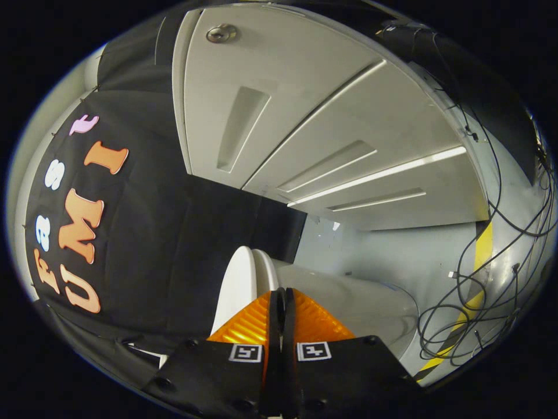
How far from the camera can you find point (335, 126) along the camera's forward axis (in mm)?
149

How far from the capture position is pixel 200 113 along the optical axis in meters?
0.167

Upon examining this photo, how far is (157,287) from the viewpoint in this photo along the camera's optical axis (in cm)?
80.7

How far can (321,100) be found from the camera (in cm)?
12.1

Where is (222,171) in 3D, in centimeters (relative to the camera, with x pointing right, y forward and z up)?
(-10.9, 34.9, 8.5)

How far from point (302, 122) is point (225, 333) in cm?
19.2

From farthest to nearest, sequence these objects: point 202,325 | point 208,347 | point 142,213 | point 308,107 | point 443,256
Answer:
1. point 202,325
2. point 142,213
3. point 443,256
4. point 308,107
5. point 208,347

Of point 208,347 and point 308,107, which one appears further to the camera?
point 308,107

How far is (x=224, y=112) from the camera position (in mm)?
162

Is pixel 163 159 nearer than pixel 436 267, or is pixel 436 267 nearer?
pixel 436 267

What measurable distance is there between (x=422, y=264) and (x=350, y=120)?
0.435 meters

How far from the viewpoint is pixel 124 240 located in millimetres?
730

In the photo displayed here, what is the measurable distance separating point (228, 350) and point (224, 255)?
1.013m

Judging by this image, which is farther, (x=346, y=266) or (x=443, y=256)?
(x=346, y=266)

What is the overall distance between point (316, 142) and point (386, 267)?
0.462 m

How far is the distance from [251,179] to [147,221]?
769 millimetres

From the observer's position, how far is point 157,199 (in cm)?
83.0

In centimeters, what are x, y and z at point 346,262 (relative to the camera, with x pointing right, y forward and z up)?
(23.5, 60.9, -20.8)

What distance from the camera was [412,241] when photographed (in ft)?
1.316

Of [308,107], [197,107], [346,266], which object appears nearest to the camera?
[308,107]

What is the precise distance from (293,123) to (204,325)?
1.305m

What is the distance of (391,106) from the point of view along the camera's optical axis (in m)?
0.100

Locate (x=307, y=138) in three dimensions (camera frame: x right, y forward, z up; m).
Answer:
(0.029, 0.183, 0.084)
